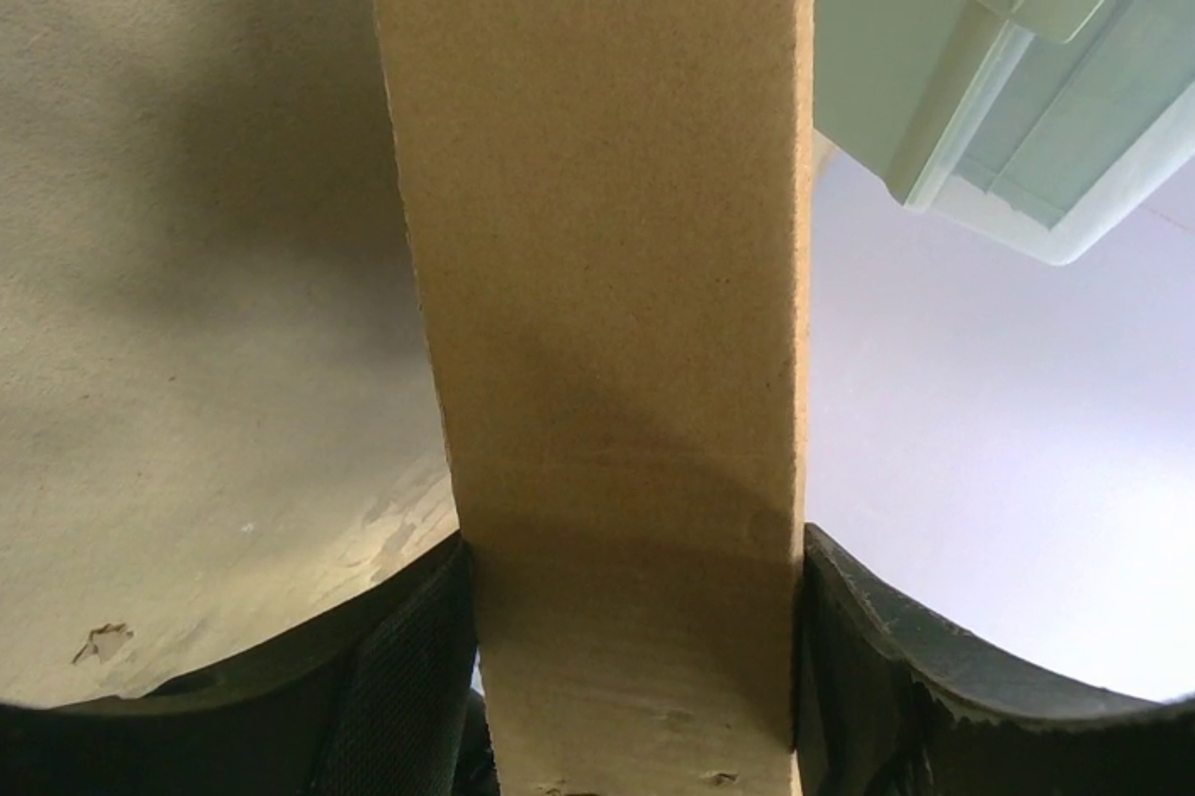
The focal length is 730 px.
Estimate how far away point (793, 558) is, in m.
0.114
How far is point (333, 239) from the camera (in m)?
0.197
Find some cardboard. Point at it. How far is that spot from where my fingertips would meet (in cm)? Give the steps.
Where the fingertips would meet: at (644, 531), depth ≈ 14.8 cm
Cardboard: at (605, 119), depth ≈ 9.7 cm
Forward = object depth - fingertip depth = 9.7 - 14.8 = -5.1 cm
Right of the fingertips ≈ -0.2 cm
Down from the fingertips ≈ -6.3 cm
Total distance = √(forward² + right² + down²) = √((-5.1)² + (-0.2)² + (-6.3)²) = 8.1 cm
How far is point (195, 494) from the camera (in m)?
0.209
